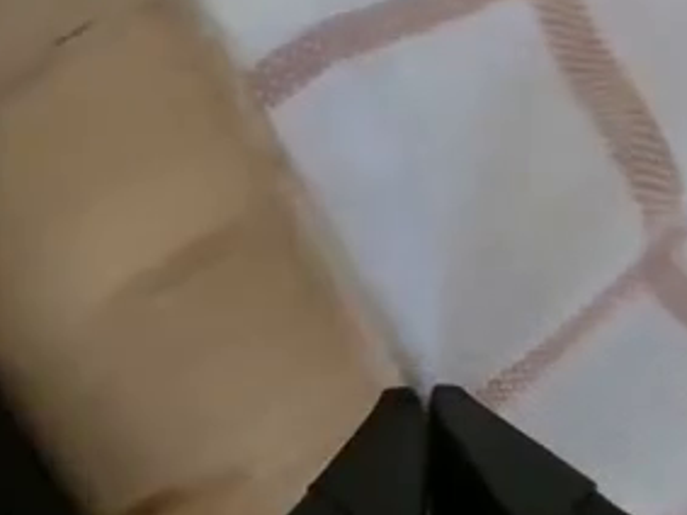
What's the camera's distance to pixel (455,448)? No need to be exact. 3 inches
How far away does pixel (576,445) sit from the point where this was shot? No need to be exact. 6 inches
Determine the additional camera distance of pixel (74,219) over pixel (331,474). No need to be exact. 3 inches
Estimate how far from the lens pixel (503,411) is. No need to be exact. 6 inches
